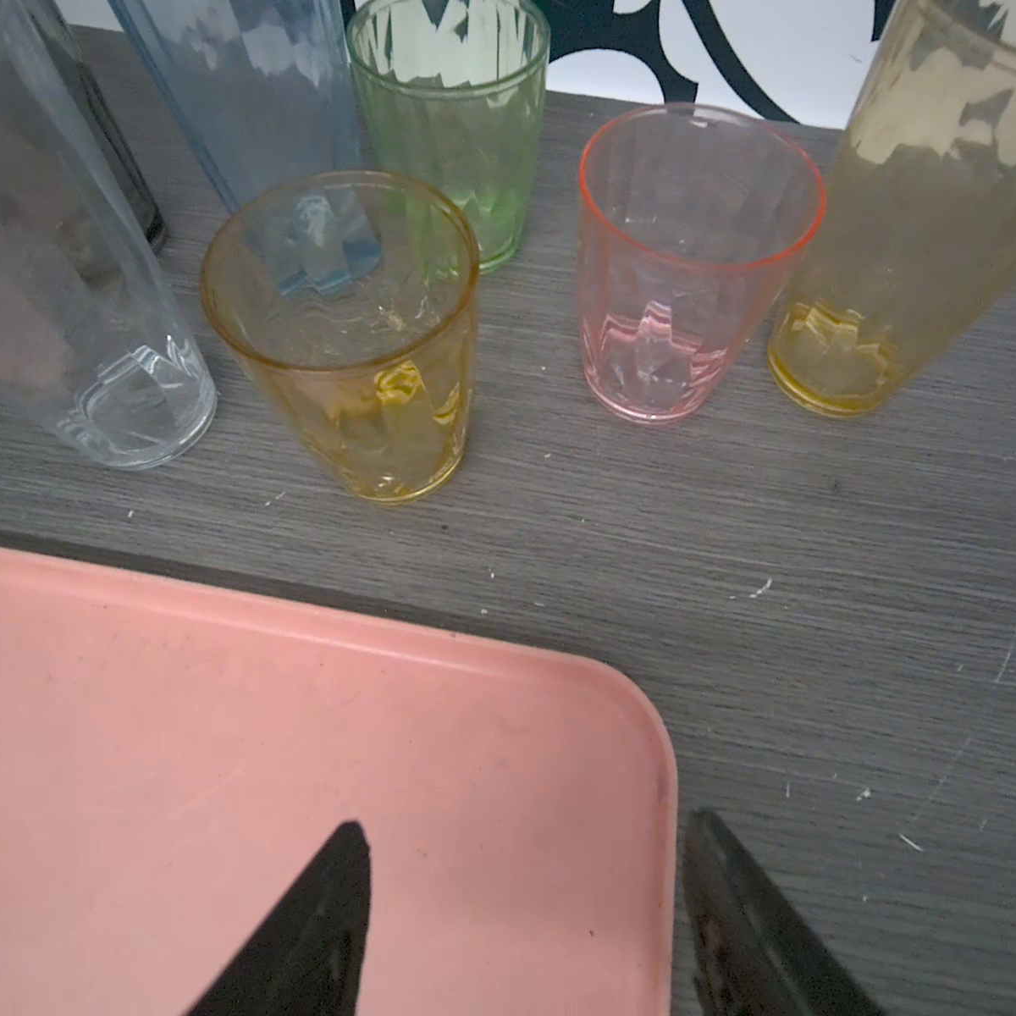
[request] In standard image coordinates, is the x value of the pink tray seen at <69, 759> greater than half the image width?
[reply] No
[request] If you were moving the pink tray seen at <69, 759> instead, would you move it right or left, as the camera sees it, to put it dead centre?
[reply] Right
